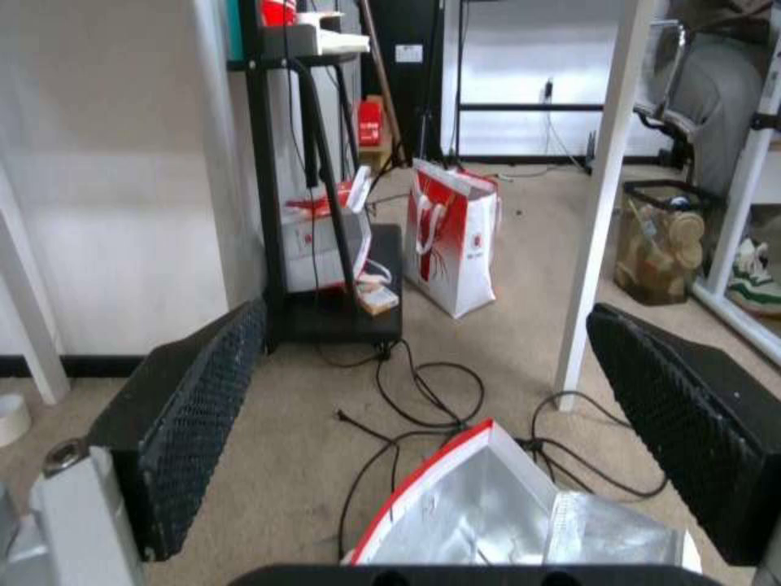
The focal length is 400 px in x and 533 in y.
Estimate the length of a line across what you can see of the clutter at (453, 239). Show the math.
Real size ≈ 29.9 cm
Opposite edges: (405, 236), (493, 242)
Size in the image = √((493 − 405)² + (242 − 236)²) = 88 px
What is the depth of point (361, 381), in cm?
99.7
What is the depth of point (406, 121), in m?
2.709
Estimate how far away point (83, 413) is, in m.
0.910
